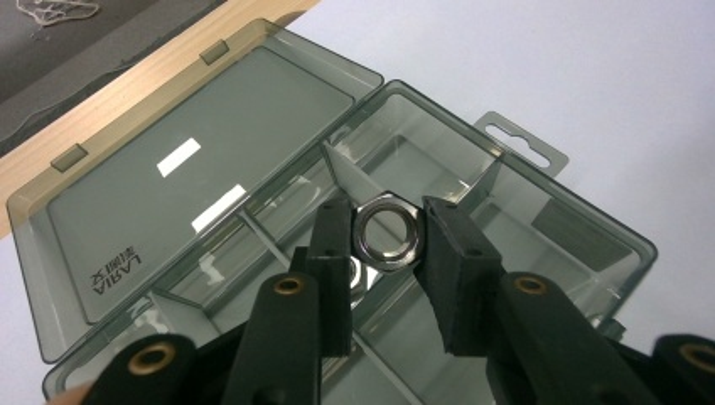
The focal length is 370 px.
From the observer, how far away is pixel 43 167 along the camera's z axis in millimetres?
274

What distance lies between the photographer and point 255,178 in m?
0.210

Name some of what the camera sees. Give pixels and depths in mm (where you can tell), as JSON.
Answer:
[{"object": "shiny steel hex nut", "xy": [388, 232], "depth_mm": 186}, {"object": "smoky clear plastic organizer box", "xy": [589, 228]}]

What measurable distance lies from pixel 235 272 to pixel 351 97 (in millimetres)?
116

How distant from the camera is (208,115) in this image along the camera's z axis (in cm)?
23.4

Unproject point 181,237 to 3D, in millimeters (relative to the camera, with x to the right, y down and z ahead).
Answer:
(-96, 19, 199)

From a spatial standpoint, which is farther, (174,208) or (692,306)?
(174,208)

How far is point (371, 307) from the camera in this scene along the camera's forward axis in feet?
0.524

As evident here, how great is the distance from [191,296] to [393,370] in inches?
3.96

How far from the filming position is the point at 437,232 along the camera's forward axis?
8.4 cm

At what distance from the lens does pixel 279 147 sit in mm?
217

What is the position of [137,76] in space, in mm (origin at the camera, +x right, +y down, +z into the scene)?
(-183, -105, 302)

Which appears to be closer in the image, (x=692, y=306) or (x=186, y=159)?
(x=692, y=306)

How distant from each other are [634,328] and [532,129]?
0.109 metres

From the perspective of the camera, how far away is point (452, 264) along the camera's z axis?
7.6 cm

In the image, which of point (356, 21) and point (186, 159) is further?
point (356, 21)

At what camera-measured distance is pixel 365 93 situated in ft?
0.656

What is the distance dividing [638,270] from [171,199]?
0.225 meters
